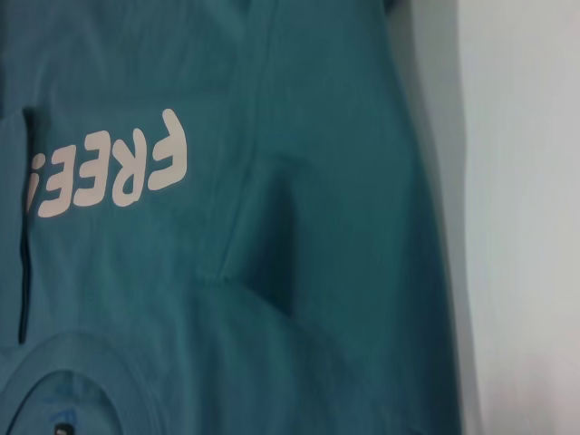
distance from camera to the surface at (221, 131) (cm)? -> ~32.1 centimetres
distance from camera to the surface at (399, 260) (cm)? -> ~23.4 centimetres
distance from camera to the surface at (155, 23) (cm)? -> ~38.9 centimetres
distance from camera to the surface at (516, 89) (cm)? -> ~22.9 centimetres
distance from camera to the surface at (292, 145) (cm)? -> ~27.7 centimetres
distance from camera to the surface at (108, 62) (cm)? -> ~41.3 centimetres
